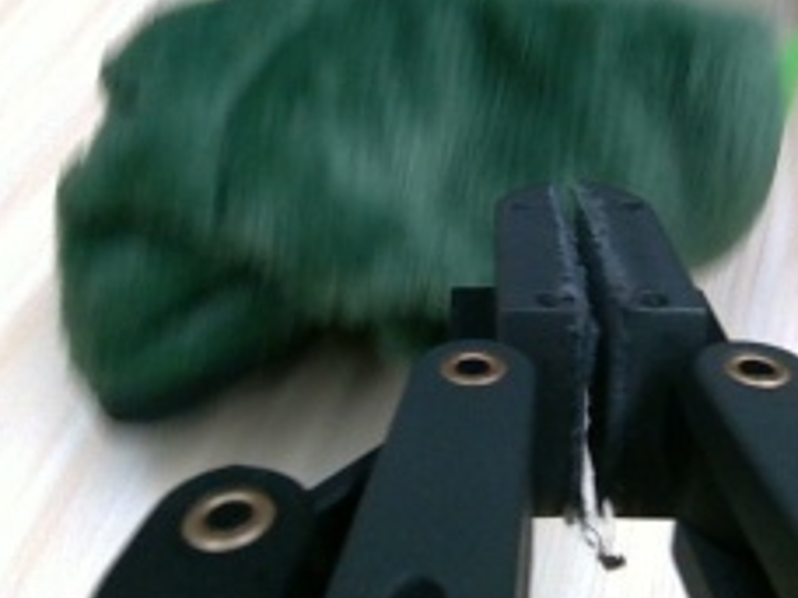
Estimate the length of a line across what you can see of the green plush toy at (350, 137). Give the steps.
True size ≈ 15.4 cm
Edge pixels: (59, 216), (765, 26)
Size in pixels = √((765 - 59)² + (216 - 26)²) = 731 px
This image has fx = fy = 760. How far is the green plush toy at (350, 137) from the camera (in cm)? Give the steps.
Depth = focal length × true size / size in pixels = 760 × 15.4 / 731 = 16.0 cm
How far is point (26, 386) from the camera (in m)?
0.181
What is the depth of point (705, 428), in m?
0.068
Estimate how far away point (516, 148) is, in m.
0.153
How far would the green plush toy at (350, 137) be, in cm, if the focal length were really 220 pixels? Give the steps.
Depth = focal length × true size / size in pixels = 220 × 15.4 / 731 = 4.6 cm
